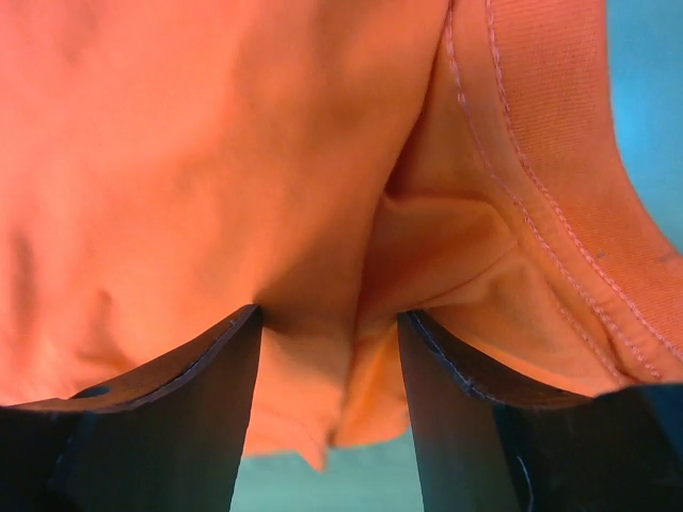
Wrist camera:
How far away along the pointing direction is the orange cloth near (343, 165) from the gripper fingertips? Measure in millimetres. ~15 mm.
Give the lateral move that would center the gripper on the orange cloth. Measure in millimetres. 5 mm to the right.
